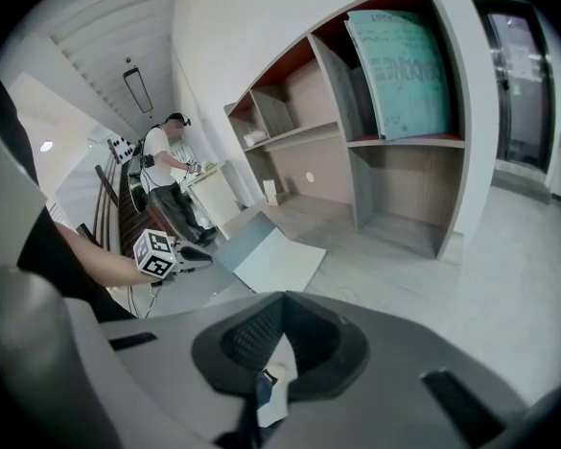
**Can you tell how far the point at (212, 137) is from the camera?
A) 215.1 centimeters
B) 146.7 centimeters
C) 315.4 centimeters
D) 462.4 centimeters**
B

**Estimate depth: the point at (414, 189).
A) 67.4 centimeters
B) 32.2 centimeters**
B

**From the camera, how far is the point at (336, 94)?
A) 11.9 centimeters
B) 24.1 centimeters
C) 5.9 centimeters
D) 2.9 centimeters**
B

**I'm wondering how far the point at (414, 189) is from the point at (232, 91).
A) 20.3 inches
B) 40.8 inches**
B

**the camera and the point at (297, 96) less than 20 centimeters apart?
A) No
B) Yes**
A

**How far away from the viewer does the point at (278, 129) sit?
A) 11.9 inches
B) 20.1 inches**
B

